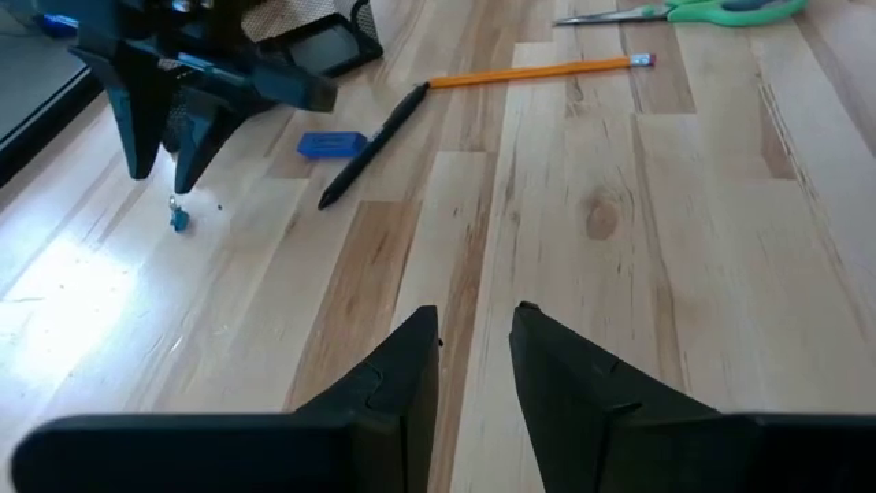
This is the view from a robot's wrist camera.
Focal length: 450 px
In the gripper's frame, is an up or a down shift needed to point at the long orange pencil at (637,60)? up
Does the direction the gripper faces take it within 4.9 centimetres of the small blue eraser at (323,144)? No
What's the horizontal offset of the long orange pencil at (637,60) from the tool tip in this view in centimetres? 13.8 right
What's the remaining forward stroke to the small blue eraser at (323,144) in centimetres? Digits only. 23.2
